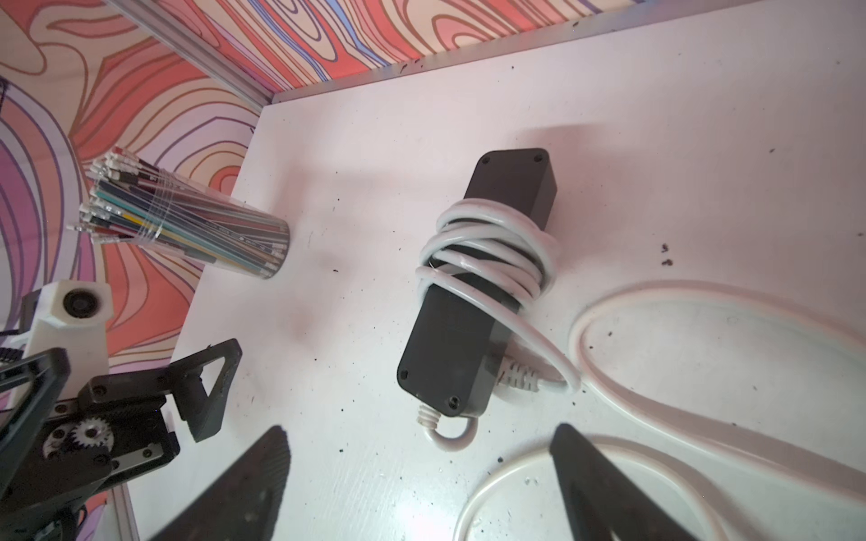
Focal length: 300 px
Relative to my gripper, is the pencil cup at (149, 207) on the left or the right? left
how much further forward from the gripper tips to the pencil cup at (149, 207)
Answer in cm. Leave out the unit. 23.1
